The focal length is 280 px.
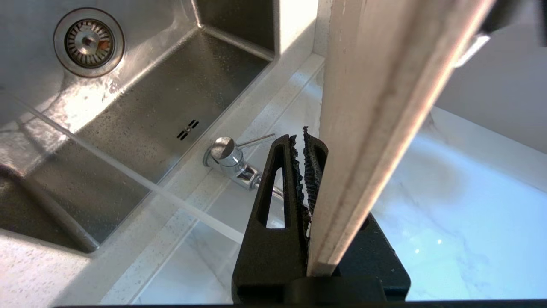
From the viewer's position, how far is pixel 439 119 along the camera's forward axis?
710mm

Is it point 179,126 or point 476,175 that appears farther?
point 476,175

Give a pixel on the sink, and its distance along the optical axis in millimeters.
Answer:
[140,107], 546 millimeters

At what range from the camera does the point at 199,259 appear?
529 millimetres

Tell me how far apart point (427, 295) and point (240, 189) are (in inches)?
16.05

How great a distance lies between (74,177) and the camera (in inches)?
18.64

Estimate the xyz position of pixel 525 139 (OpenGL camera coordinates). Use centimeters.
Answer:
(58.9, 3.8, -64.3)

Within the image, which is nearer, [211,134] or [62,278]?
[62,278]

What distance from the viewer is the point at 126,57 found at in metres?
0.54

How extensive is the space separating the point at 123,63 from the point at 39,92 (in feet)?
0.48

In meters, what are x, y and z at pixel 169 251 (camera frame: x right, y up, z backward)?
(-0.203, -0.185, -0.529)

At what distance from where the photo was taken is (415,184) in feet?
2.04

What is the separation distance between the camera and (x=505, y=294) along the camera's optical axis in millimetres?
491

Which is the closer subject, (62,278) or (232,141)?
(62,278)

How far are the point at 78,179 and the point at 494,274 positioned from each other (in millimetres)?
777

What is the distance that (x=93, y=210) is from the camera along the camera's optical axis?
453 millimetres

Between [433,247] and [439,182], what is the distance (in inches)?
6.05

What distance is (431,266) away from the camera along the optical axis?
1.738 ft
